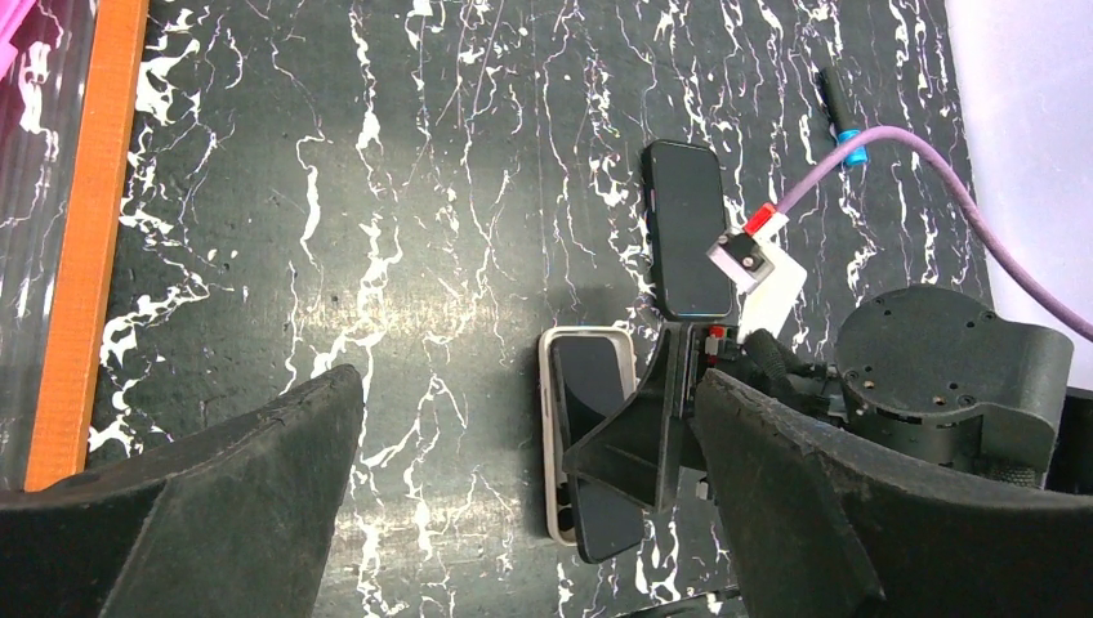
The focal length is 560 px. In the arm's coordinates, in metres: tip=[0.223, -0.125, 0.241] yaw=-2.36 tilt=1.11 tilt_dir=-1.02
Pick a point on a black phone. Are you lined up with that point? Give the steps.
Black phone: pixel (681, 168)
Spot straight below the gripper: (378, 401)
Offset right in the picture ≈ 0.235 m
Offset up in the picture ≈ 0.199 m
Picture right, in the arm's axes = (cos(yaw), sin(yaw)) = (cos(-2.36), sin(-2.36)) = (-0.710, -0.704)
Picture up, in the arm's axes = (-sin(yaw), cos(yaw)) = (0.704, -0.710)
Move = offset right * picture right + offset up * picture up = 0.235 * (-0.710, -0.704) + 0.199 * (0.704, -0.710) = (-0.027, -0.307) m
Goal = tip + move = (0.223, -0.125) + (-0.027, -0.307) = (0.196, -0.432) m
Distance to move = sqrt((-0.027)^2 + (-0.307)^2) = 0.308 m
Lined up (within 0.02 m)? 0.308 >= 0.02, so no
